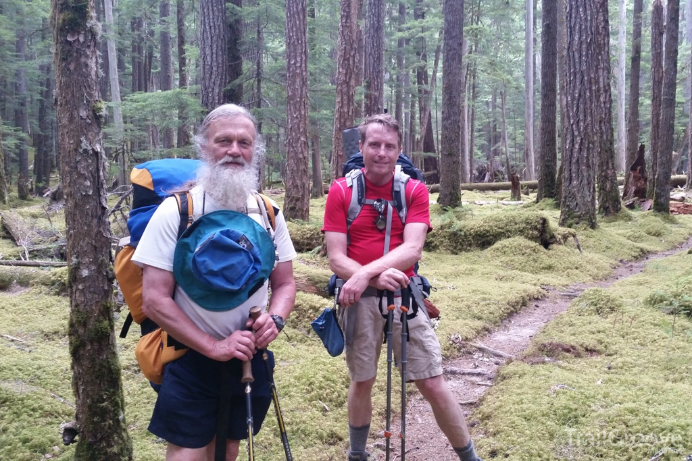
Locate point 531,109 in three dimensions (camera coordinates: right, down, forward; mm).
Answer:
(10225, -6668, 27703)

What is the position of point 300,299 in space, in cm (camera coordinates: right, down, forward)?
(-55, 83, 607)

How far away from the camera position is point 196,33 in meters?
28.7

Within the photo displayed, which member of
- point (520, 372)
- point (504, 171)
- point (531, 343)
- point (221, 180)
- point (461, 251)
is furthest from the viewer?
point (504, 171)

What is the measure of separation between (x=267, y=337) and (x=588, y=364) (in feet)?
11.4

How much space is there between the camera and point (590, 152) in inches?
418

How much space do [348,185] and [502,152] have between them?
44995mm

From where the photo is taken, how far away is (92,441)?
291cm

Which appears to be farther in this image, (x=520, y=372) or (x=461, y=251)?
(x=461, y=251)

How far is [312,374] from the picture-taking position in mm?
4586

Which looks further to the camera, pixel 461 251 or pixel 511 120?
pixel 511 120

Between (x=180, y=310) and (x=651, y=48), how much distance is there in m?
18.4

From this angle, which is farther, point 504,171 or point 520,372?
point 504,171

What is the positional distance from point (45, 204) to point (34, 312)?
862 cm

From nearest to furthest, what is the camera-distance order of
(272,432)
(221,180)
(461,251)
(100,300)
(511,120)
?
(221,180) < (100,300) < (272,432) < (461,251) < (511,120)

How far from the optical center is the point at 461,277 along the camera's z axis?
835 centimetres

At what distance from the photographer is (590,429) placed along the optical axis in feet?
10.9

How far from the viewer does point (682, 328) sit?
520cm

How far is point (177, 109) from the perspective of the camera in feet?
42.5

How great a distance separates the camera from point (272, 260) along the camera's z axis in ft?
7.77

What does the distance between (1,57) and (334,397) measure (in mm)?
25395

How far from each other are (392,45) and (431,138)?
286 inches

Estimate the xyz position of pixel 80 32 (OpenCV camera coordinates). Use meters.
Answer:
(-1.46, -1.09, 2.76)
